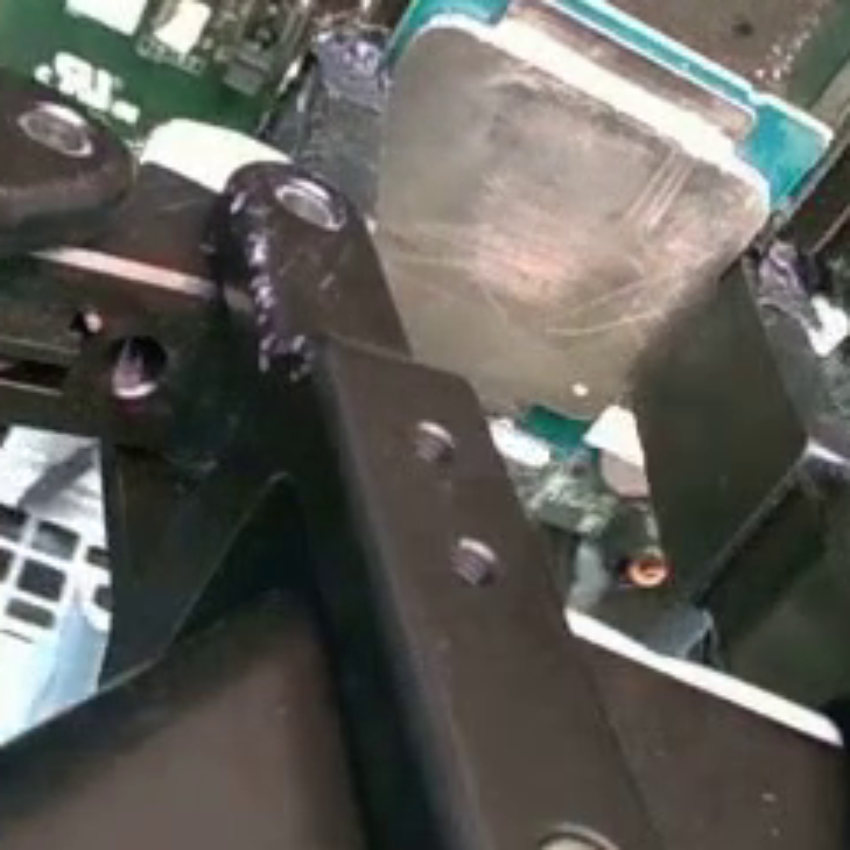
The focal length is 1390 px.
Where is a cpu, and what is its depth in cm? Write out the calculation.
Location: (557, 187)
Opposite edges: (386, 112), (704, 289)
Size in pixels = sqrt((704 - 386)^2 + (289 - 112)^2) = 364 px
Actual size: about 3.9 cm
Depth = focal length * actual size / size in pixels = 1390 * 3.9 / 364 = 14.9 cm
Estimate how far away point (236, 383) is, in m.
0.102
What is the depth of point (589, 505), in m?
0.327
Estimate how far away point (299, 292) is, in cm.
10.0
